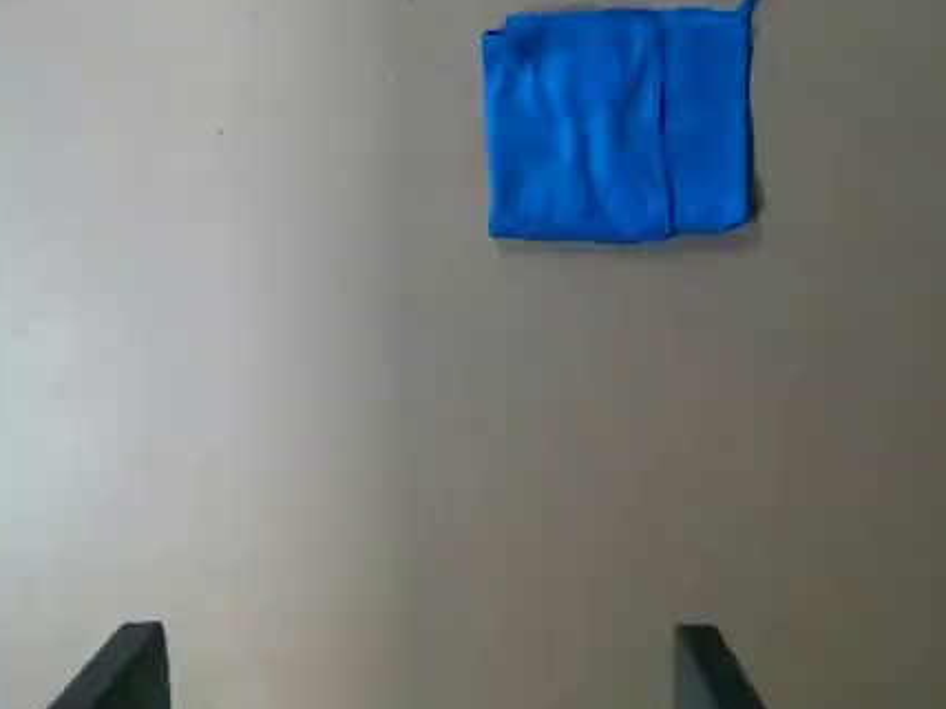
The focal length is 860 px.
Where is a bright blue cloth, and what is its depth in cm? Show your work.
Pixel: (615, 107)
Opposite edges: (484, 98), (747, 88)
Apparent span = sqrt((747 - 484)**2 + (98 - 88)**2) = 263 px
Physical span ~ 17.1 cm
Depth = focal length * physical span / apparent span = 860 * 17.1 / 263 = 55.9 cm
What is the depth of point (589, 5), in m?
0.551
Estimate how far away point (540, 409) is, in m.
0.596
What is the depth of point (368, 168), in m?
0.573
